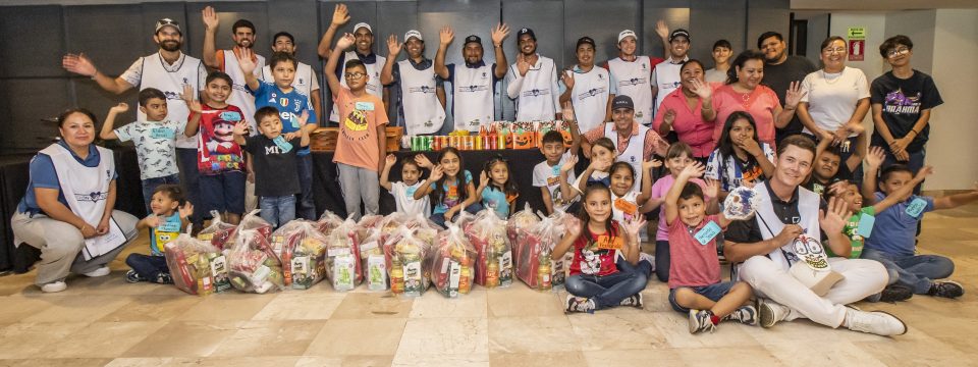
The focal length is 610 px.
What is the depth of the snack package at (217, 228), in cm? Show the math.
Edges: (198, 232), (225, 245)
Actual size: about 21.2 cm
Size in the image = sqrt((225 - 198)^2 + (245 - 232)^2) = 30 px
Depth = focal length * actual size / size in the image = 610 * 21.2 / 30 = 431.1 cm
